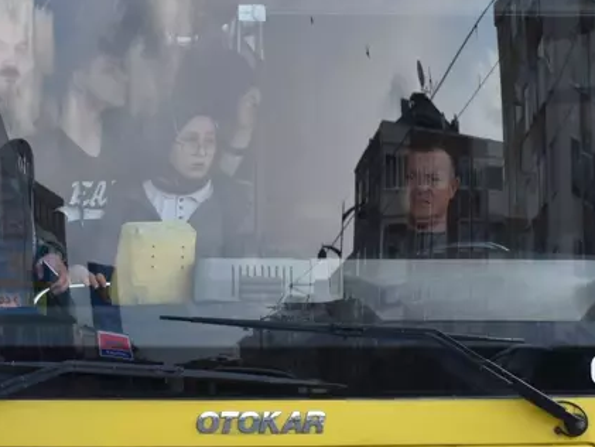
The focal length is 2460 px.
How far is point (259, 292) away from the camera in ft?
20.3

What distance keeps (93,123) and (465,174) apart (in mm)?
962

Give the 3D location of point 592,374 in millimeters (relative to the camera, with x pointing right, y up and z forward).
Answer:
(770, -392, 6400)

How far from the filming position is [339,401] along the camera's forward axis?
6240 mm

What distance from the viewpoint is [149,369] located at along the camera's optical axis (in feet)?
20.2

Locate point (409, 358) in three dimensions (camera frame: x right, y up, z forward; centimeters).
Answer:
(28, -34, 627)

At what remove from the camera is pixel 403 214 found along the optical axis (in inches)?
247

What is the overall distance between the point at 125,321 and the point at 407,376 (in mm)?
738

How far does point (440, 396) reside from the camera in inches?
248

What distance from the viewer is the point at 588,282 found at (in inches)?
253

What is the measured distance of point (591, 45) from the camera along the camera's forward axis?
254 inches

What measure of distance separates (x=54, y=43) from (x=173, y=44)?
297 mm

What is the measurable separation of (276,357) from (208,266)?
0.94 feet

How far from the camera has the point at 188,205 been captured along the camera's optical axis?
6211 mm

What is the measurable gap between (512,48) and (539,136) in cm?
24

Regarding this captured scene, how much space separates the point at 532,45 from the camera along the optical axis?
6392 millimetres

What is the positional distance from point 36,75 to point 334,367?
1.05 m

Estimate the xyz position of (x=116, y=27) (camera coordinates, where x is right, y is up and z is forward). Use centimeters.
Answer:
(-46, 49, 622)
